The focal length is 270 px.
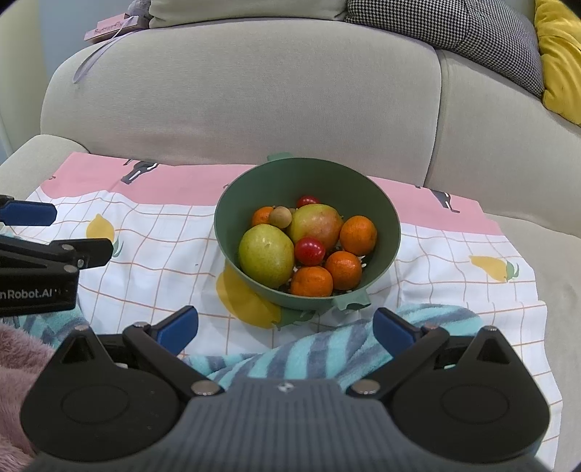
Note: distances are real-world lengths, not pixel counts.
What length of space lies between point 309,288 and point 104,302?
10.00 inches

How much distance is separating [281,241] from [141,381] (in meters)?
0.239

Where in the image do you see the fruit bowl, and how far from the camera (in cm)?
(307, 232), 30.7 cm

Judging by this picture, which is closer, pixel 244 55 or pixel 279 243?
pixel 279 243

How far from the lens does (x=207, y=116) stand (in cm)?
43.5

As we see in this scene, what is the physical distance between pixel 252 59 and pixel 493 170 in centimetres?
50.9

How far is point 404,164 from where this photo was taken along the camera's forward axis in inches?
17.75

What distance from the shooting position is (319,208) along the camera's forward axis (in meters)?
0.318

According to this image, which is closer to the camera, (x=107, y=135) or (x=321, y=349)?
(x=321, y=349)

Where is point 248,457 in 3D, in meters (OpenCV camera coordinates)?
(-0.008, 0.036, 0.036)

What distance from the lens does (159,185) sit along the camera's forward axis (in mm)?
422

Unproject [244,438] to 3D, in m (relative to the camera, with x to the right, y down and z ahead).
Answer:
(-0.009, 0.035, 0.041)

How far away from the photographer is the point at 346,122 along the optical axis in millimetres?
424

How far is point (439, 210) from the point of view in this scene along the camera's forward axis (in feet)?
1.336

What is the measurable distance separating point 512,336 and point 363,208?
26.1 cm

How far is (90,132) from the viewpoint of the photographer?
1.510 feet

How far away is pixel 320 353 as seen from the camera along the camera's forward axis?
21.4 centimetres

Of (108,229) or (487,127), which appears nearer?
(108,229)
